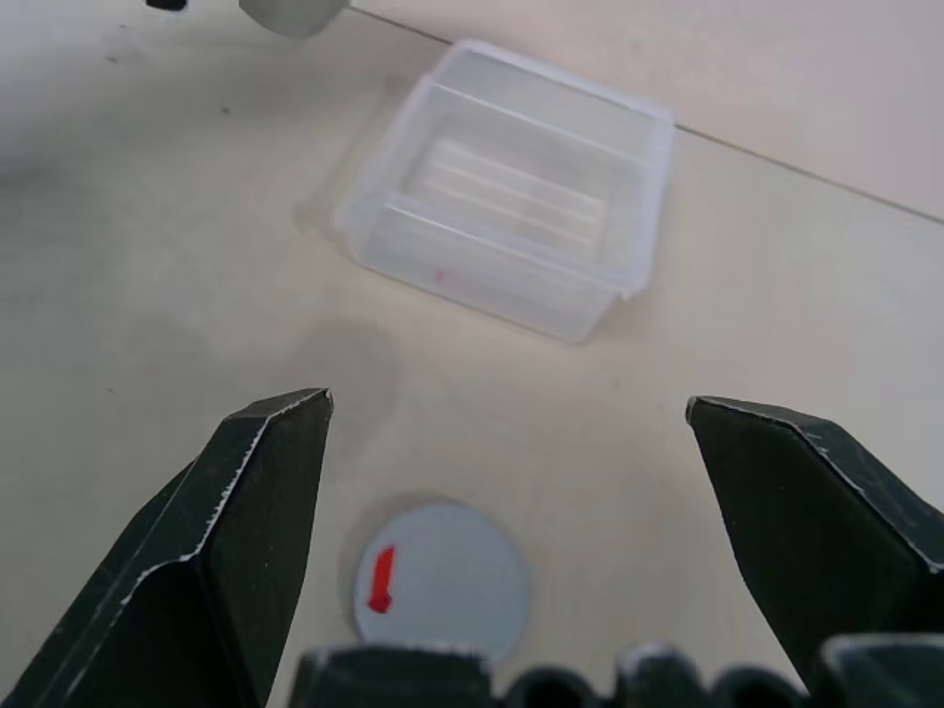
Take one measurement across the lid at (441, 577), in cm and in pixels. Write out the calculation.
True size ≈ 5.2 cm
Edge pixels: (358, 563), (530, 592)
Apparent size = √((530 - 358)² + (592 - 563)²) = 174 px
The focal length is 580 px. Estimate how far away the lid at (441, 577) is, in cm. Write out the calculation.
Depth = focal length × true size / apparent size = 580 × 5.2 / 174 = 17.3 cm
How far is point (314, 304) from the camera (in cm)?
21.9
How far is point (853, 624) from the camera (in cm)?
6.4
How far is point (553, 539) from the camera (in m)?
0.185
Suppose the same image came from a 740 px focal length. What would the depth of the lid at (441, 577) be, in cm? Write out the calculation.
Depth = focal length × true size / apparent size = 740 × 5.2 / 174 = 22.1 cm
